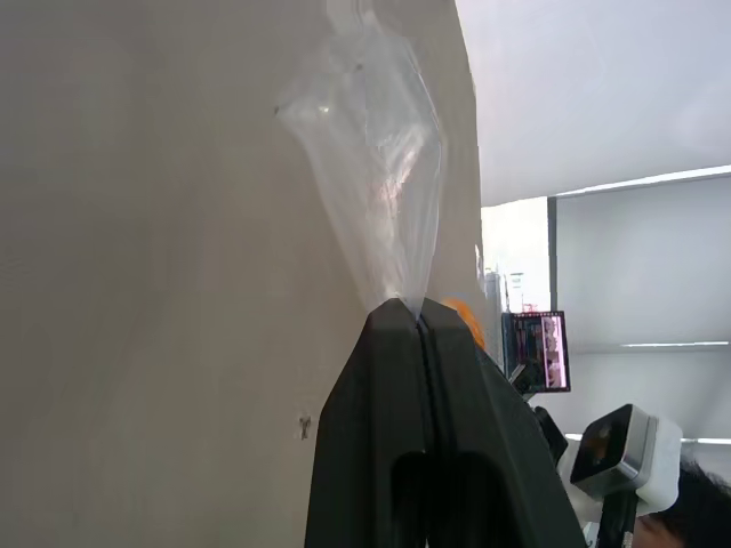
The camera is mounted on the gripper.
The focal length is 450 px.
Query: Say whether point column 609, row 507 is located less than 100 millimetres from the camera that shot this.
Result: No.
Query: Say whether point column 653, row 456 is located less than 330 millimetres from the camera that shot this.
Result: Yes.
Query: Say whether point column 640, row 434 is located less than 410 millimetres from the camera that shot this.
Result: Yes.
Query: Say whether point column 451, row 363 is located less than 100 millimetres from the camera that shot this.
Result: Yes.
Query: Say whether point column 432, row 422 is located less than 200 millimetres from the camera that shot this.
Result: Yes.
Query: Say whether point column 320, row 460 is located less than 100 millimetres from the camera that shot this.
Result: Yes.
